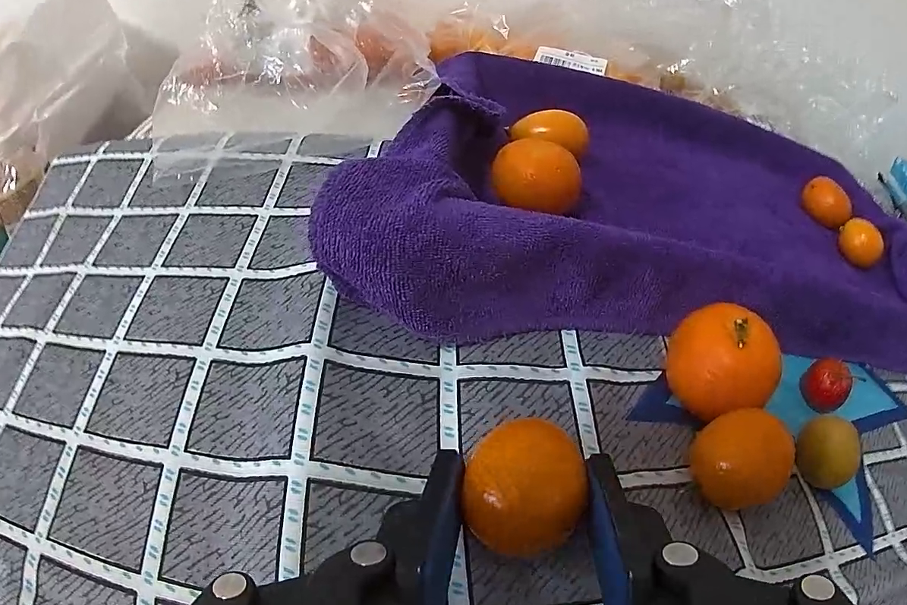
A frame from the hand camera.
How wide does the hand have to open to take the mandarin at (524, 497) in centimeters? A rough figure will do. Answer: ~3 cm
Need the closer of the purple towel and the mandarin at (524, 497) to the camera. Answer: the mandarin
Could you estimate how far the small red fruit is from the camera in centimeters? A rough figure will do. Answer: ~16 cm
